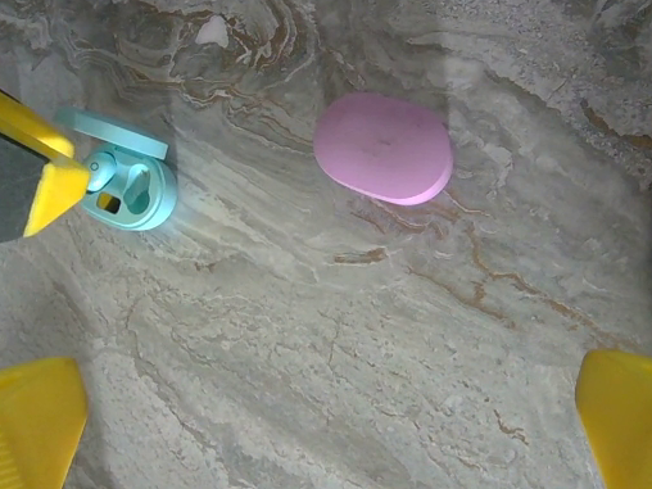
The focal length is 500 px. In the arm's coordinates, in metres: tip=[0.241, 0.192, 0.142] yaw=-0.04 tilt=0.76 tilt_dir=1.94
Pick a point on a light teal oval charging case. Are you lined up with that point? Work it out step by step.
Light teal oval charging case: at (132, 188)
Where the gripper would land if lowered straight down: (438, 340)
Offset right in the image: about -0.143 m
Offset up in the image: about 0.074 m
Image right, in the arm's axes = (cos(yaw), sin(yaw)) = (cos(-0.04), sin(-0.04)) = (0.999, -0.040)
Image up, in the arm's axes = (-sin(yaw), cos(yaw)) = (0.040, 0.999)
Move = offset right * image right + offset up * image up = -0.143 * (0.999, -0.040) + 0.074 * (0.040, 0.999) = (-0.140, 0.080) m
New position = tip + move = (0.241, 0.192) + (-0.140, 0.080) = (0.101, 0.272) m
Distance to move = sqrt((-0.140)^2 + 0.080^2) = 0.161 m
Lined up (within 0.02 m)? 0.161 >= 0.02, so no
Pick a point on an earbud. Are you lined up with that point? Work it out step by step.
Earbud: at (100, 163)
Where the gripper would land if lowered straight down: (438, 340)
Offset right in the image: about -0.153 m
Offset up in the image: about 0.085 m
Image right, in the arm's axes = (cos(yaw), sin(yaw)) = (cos(-0.04), sin(-0.04)) = (0.999, -0.040)
Image up, in the arm's axes = (-sin(yaw), cos(yaw)) = (0.040, 0.999)
Move = offset right * image right + offset up * image up = -0.153 * (0.999, -0.040) + 0.085 * (0.040, 0.999) = (-0.149, 0.091) m
New position = tip + move = (0.241, 0.192) + (-0.149, 0.091) = (0.092, 0.283) m
Distance to move = sqrt((-0.149)^2 + 0.091^2) = 0.175 m
Lined up (within 0.02 m)? 0.175 >= 0.02, so no
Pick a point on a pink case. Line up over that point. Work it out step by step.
Pink case: at (383, 146)
Where the gripper would land if lowered straight down: (438, 340)
Offset right in the image: about -0.012 m
Offset up in the image: about 0.077 m
Image right, in the arm's axes = (cos(yaw), sin(yaw)) = (cos(-0.04), sin(-0.04)) = (0.999, -0.040)
Image up, in the arm's axes = (-sin(yaw), cos(yaw)) = (0.040, 0.999)
Move = offset right * image right + offset up * image up = -0.012 * (0.999, -0.040) + 0.077 * (0.040, 0.999) = (-0.009, 0.077) m
New position = tip + move = (0.241, 0.192) + (-0.009, 0.077) = (0.232, 0.269) m
Distance to move = sqrt((-0.009)^2 + 0.077^2) = 0.078 m
Lined up before moving (within 0.02 m)? 0.078 >= 0.02, so no
